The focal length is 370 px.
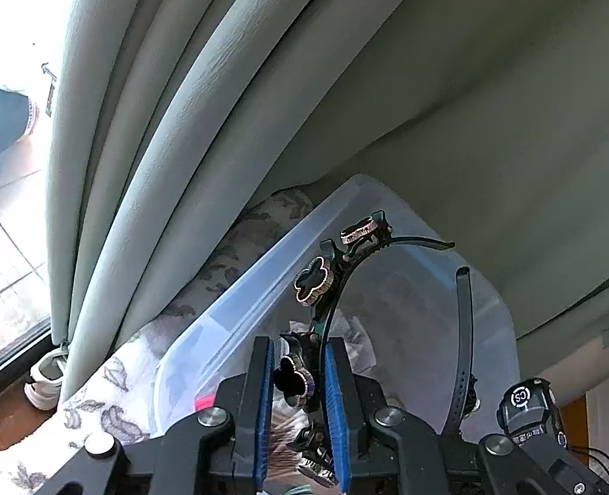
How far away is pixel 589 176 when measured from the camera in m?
0.39

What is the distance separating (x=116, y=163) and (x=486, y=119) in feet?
1.45

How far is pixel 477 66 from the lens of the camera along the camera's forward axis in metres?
0.39

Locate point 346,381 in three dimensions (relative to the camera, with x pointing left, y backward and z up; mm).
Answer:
(-12, -95, -37)

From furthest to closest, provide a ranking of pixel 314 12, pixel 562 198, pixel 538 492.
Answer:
pixel 562 198
pixel 314 12
pixel 538 492

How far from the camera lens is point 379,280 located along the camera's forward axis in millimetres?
396

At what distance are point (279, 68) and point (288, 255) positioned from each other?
12.1 cm

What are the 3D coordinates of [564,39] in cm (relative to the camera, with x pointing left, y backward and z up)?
(-34.0, -32.5, 26.7)

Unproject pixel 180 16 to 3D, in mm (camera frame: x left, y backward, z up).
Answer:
(88, -213, 165)

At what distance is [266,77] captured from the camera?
0.21 meters

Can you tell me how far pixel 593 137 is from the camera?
1.188 feet

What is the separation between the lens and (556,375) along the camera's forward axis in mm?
551

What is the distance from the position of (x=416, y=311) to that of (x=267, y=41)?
1.029ft

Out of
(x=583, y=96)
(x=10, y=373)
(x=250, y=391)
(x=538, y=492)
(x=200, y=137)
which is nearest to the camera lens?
(x=538, y=492)

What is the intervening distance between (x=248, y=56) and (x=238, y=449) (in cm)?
20.6

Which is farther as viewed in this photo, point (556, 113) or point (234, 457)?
point (556, 113)

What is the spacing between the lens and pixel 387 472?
0.217 ft

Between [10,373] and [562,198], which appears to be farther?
[10,373]

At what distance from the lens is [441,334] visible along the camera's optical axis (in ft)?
1.25

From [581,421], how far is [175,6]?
860 millimetres

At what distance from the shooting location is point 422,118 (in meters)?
0.45

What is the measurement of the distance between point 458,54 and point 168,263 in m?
0.41

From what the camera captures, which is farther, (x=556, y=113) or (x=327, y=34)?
(x=556, y=113)
